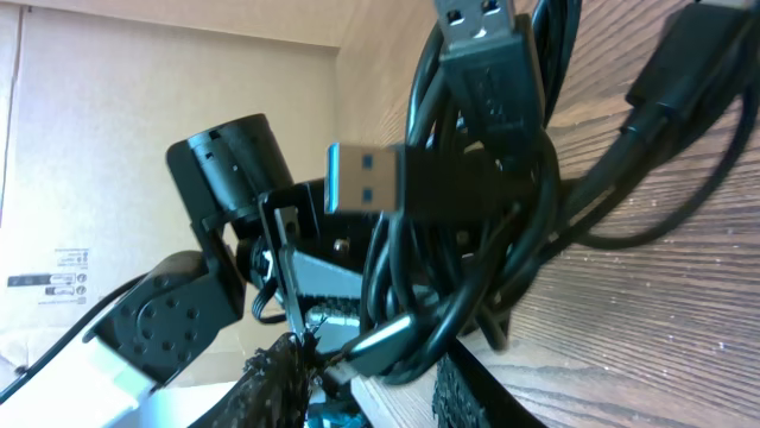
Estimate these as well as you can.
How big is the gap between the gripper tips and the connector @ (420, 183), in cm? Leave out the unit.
4.4

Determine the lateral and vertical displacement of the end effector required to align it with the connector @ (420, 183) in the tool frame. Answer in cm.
right: 1.0, up: 4.2

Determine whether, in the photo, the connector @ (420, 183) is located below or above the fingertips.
above

